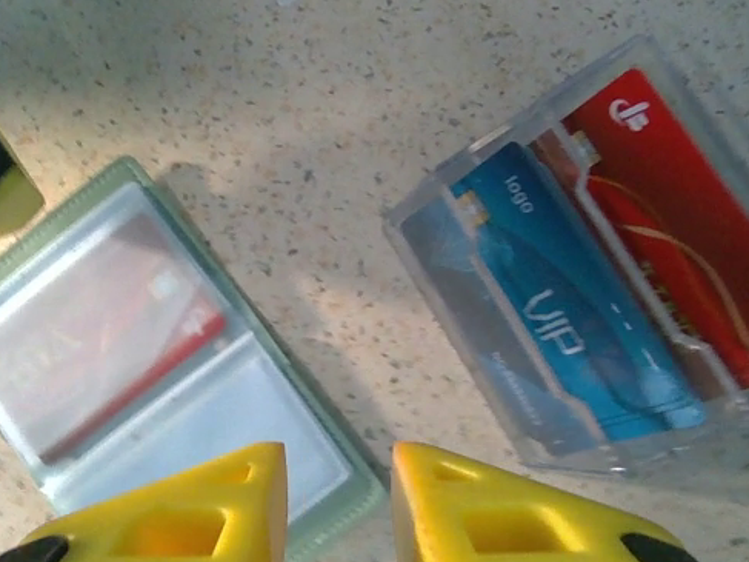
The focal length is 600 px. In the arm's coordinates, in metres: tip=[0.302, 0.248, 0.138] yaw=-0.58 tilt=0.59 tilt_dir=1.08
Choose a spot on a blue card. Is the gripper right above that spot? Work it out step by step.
Blue card: at (574, 313)
Where the gripper would land: (358, 390)
Gap right in the picture ≈ 0.065 m
Gap up in the picture ≈ 0.026 m
Picture right, in the arm's axes = (cos(yaw), sin(yaw)) = (cos(-0.58), sin(-0.58)) = (0.836, -0.548)
Picture up, in the arm's axes = (-sin(yaw), cos(yaw)) = (0.548, 0.836)
Move = gap right × picture right + gap up × picture up = 0.065 × (0.836, -0.548) + 0.026 × (0.548, 0.836) = (0.069, -0.014) m
Target = tip + move = (0.302, 0.248) + (0.069, -0.014) = (0.371, 0.234) m
Distance to move = √(0.069² + (-0.014)²) = 0.070 m
Lined up (within 0.02 m)? 0.070 ≥ 0.02, so no
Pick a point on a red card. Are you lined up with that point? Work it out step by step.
Red card: at (674, 220)
Where the gripper would land: (358, 390)
Gap right in the picture ≈ 0.087 m
Gap up in the picture ≈ 0.050 m
Picture right, in the arm's axes = (cos(yaw), sin(yaw)) = (cos(-0.58), sin(-0.58)) = (0.836, -0.548)
Picture up, in the arm's axes = (-sin(yaw), cos(yaw)) = (0.548, 0.836)
Move = gap right × picture right + gap up × picture up = 0.087 × (0.836, -0.548) + 0.050 × (0.548, 0.836) = (0.100, -0.006) m
Target = tip + move = (0.302, 0.248) + (0.100, -0.006) = (0.402, 0.242) m
Distance to move = √(0.100² + (-0.006)²) = 0.100 m
Lined up (within 0.02 m)? 0.100 ≥ 0.02, so no
